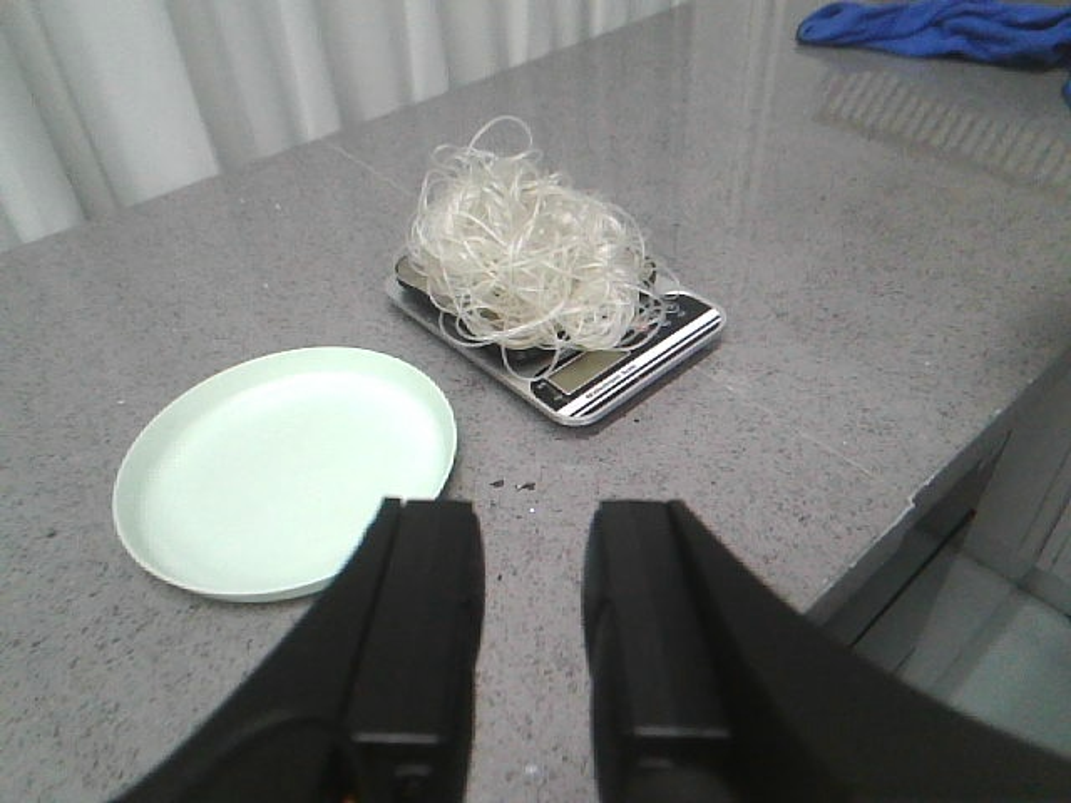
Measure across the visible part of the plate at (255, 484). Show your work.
True span ≈ 17.9 cm
Opposite edges: (151, 572), (407, 365)
Apparent span = √((407 − 151)² + (572 − 365)²) = 329 px
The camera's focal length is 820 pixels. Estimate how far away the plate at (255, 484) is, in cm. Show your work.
Depth = focal length × true span ÷ apparent span = 820 × 17.9 ÷ 329 = 44.6 cm
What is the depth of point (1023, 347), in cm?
52.1
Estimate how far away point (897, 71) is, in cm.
87.5
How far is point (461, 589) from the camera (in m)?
0.092
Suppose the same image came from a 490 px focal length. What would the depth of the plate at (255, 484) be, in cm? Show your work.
Depth = focal length × true span ÷ apparent span = 490 × 17.9 ÷ 329 = 26.7 cm
